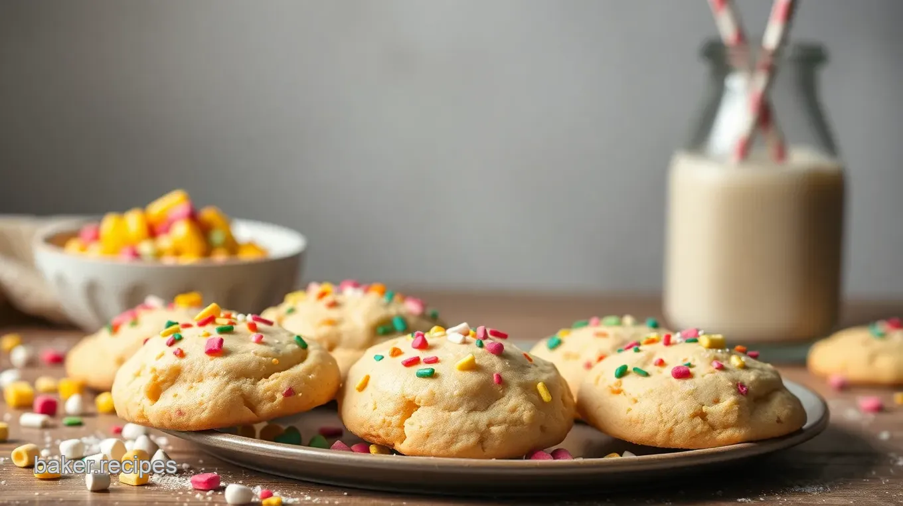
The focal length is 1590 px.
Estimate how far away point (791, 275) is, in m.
0.71
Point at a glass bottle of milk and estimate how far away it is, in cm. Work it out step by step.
Location: (757, 210)
Endpoints: (749, 340), (787, 48)
Size in pixels = √((787 − 749)² + (340 − 48)²) = 294 px
Actual size ≈ 13.2 cm
Distance from the camera = focal length × actual size ÷ size in pixels = 1590 × 13.2 ÷ 294 = 71.4 cm
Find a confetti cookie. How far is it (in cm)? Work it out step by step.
Location: (455, 396)
Endpoints: (341, 390), (572, 403)
Size in pixels = √((572 − 341)² + (403 − 390)²) = 231 px
Actual size ≈ 7.4 cm
Distance from the camera = focal length × actual size ÷ size in pixels = 1590 × 7.4 ÷ 231 = 50.9 cm
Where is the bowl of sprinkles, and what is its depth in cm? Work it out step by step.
Location: (166, 260)
Endpoints: (36, 263), (305, 252)
Size in pixels = √((305 − 36)² + (263 − 252)²) = 269 px
Actual size ≈ 12.1 cm
Distance from the camera = focal length × actual size ÷ size in pixels = 1590 × 12.1 ÷ 269 = 71.5 cm
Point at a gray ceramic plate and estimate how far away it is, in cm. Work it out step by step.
Location: (489, 471)
Endpoints: (172, 435), (827, 421)
Size in pixels = √((827 − 172)² + (435 − 421)²) = 655 px
Actual size ≈ 20.5 cm
Distance from the camera = focal length × actual size ÷ size in pixels = 1590 × 20.5 ÷ 655 = 49.8 cm
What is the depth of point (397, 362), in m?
0.52
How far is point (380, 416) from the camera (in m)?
0.51
